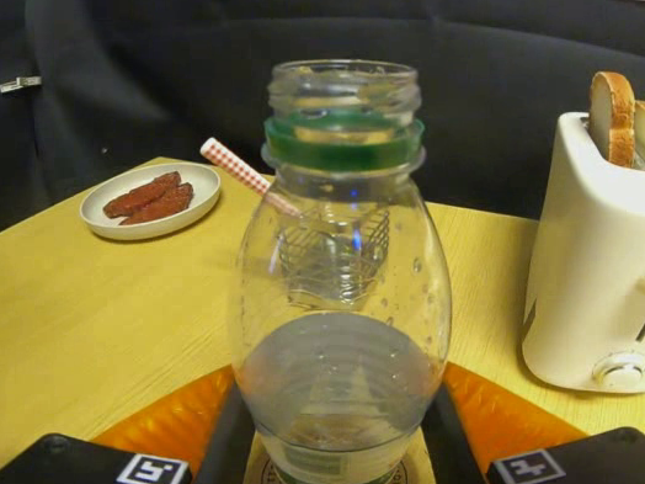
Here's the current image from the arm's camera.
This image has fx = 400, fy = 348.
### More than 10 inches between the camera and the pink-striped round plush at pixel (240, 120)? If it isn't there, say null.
null

